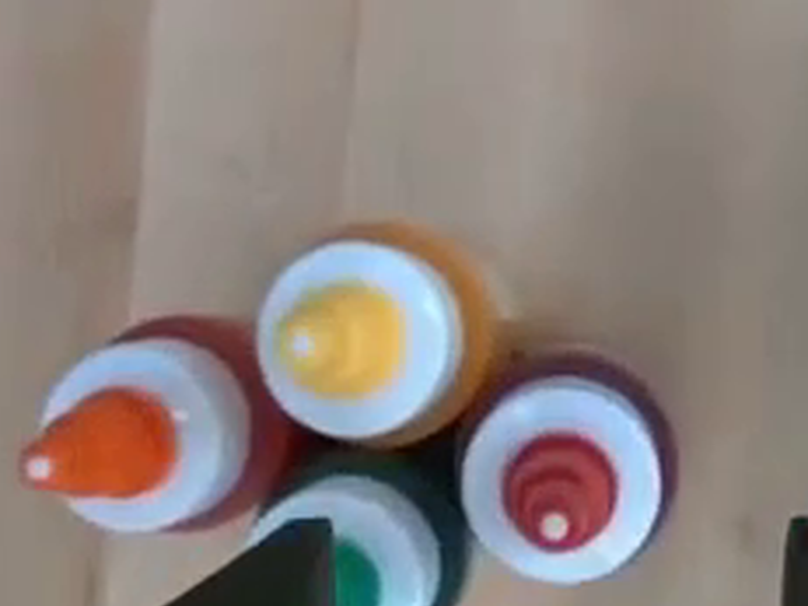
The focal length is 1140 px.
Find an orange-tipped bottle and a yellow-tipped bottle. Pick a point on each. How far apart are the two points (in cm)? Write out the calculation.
Orange-tipped bottle: at (141, 436), depth ~ 15.4 cm
Yellow-tipped bottle: at (372, 334), depth ~ 15.0 cm
Gap in the image plane ~ 3.4 cm
Depth gap = 15.4 - 15.0 = 0.4 cm
Distance = sqrt(gap in the image plane**2 + depth gap**2) = sqrt(3.4**2 + 0.4**2) = 3.4 cm
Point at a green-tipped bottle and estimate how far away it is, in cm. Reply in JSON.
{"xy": [369, 569], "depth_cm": 15.6}
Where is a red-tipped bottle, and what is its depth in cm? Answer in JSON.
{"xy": [564, 471], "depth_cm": 15.1}
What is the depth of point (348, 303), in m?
0.150
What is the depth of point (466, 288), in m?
0.171
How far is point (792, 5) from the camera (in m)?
0.237
